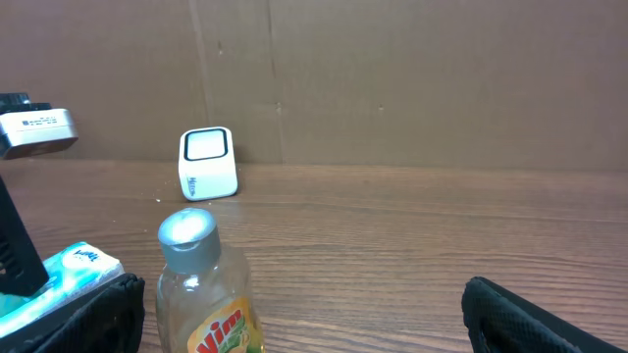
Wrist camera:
Q1. Does the white barcode scanner located at 208,176 measure wider than 5.1 centimetres across? Return a boolean.
A1. True

Q2. How much distance separates the camera from the pale green packet located at 81,268 (centimetres)?
A2. 22.0

Q3. The pale green packet located at 81,268 from the bottle located at 208,322, distance (centimetres)?
A3. 11.2

